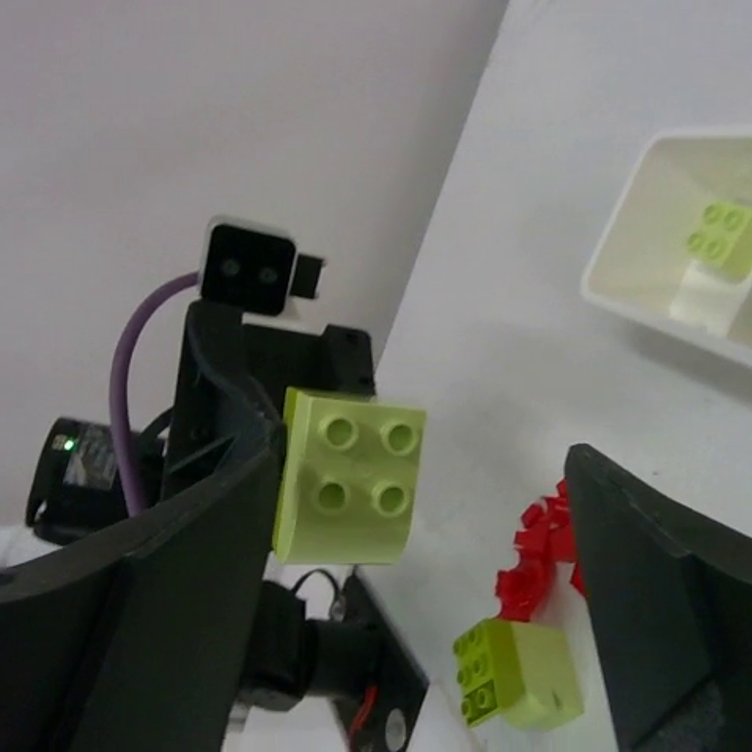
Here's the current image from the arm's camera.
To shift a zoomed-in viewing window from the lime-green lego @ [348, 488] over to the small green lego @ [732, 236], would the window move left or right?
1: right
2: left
1
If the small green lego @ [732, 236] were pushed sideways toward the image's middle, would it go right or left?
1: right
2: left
2
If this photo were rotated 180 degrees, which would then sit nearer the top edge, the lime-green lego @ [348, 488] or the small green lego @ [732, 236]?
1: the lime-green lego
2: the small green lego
1
